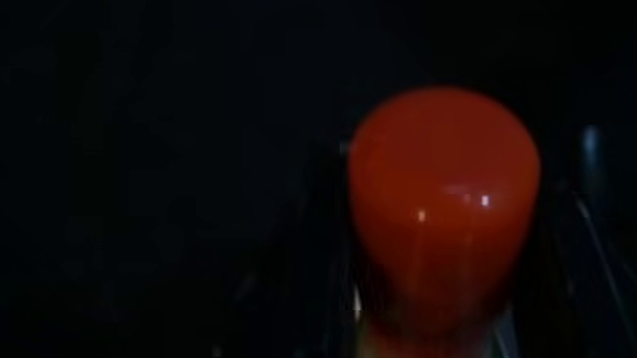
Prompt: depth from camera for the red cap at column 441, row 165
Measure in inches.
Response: 2.9

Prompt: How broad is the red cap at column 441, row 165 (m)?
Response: 0.026

